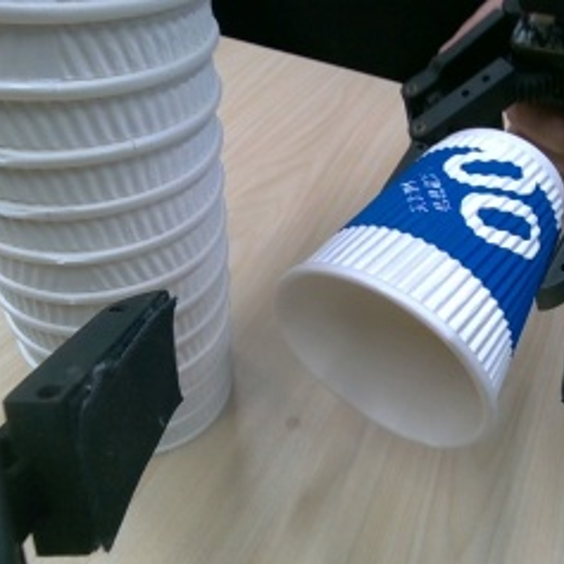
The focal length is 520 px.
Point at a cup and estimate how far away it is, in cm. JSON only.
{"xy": [403, 305], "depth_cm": 12.4}
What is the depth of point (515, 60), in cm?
20.7
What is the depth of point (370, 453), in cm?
22.1
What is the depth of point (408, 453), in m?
0.22
